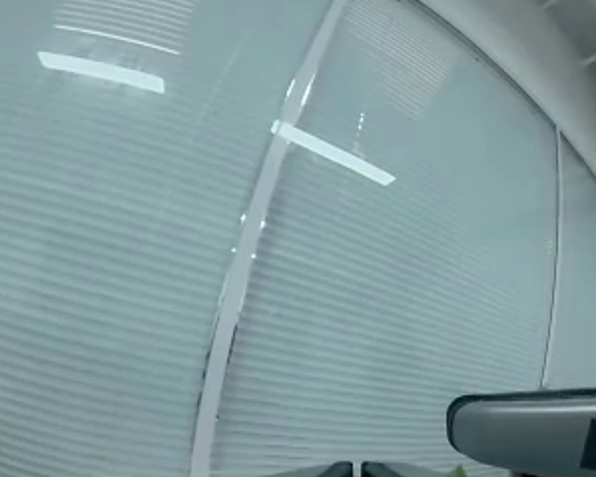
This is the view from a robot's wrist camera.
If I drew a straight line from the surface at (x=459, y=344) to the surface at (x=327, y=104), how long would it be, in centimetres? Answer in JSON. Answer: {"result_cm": 71.5}
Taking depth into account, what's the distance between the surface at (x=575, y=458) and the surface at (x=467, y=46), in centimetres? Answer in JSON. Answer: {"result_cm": 139.3}
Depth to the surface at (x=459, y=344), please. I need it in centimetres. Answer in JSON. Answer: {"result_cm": 70.7}
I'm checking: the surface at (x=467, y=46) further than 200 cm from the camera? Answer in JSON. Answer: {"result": false}
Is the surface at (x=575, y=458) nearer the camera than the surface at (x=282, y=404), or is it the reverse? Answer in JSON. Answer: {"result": "surface at (x=575, y=458)"}
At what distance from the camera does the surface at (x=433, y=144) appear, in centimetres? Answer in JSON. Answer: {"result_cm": 82.5}
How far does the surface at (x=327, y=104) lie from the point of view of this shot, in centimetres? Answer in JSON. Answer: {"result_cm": 74.1}
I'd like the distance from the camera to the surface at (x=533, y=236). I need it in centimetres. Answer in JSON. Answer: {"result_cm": 91.6}
